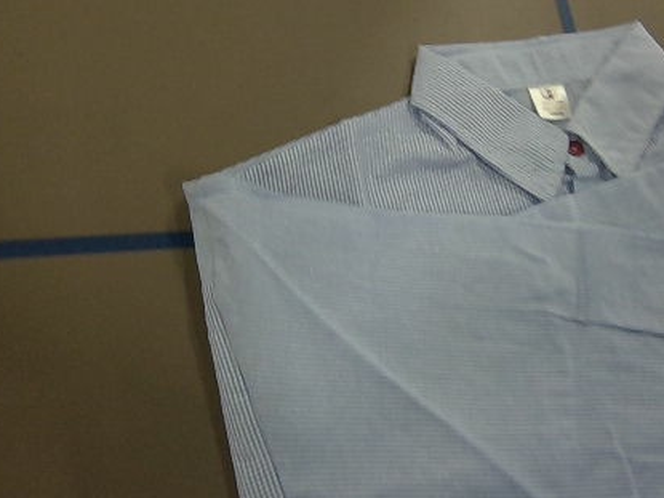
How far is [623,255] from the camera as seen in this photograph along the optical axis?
0.434m

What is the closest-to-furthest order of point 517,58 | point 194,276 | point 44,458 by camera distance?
point 44,458
point 194,276
point 517,58

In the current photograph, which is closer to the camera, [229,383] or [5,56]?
[229,383]

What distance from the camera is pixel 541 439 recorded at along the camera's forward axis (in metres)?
0.408

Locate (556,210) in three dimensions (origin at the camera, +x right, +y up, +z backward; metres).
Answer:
(0.134, 0.023, -0.438)

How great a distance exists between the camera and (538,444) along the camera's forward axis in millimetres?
407

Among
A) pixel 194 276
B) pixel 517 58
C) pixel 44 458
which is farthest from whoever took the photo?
pixel 517 58

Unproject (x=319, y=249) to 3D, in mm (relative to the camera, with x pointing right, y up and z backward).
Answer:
(-7, 0, -415)

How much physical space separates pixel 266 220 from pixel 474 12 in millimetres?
214

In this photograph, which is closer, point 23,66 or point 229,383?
point 229,383

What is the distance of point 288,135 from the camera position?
450 mm

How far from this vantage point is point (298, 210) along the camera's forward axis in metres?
0.420

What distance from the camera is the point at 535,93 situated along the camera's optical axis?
1.552ft

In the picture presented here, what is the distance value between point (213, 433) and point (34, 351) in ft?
0.327

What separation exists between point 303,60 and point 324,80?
19 millimetres

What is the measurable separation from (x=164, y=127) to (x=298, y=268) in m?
0.118

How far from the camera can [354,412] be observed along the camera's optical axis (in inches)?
15.65

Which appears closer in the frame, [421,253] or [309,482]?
[309,482]

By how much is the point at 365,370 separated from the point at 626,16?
321 millimetres

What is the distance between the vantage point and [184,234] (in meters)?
0.422

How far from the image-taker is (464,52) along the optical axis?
1.564 feet

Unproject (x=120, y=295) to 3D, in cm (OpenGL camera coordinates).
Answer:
(-11.2, -2.4, -40.7)

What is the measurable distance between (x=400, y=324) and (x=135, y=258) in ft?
0.488
